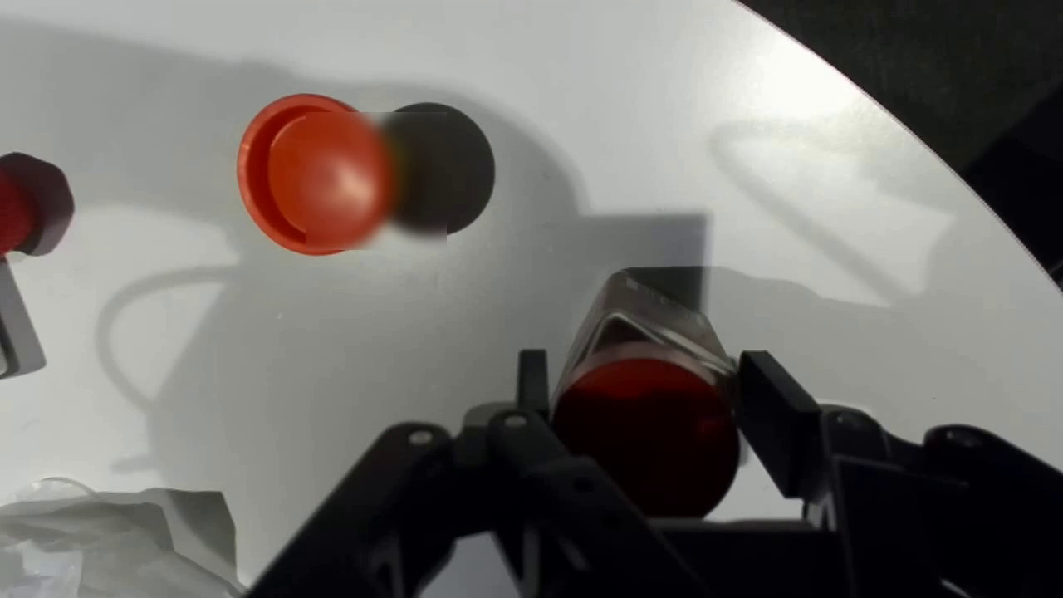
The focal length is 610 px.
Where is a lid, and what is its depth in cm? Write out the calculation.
Pixel: (311, 160)
Edge pixels: (301, 94), (328, 253)
Size in the image = √((328 − 301)² + (253 − 94)²) = 161 px
Real size ≈ 5.1 cm
Depth = focal length × real size ÷ size in the image = 610 × 5.1 ÷ 161 = 19.3 cm
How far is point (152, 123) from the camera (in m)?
0.259
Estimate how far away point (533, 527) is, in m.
0.101
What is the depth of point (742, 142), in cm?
22.3
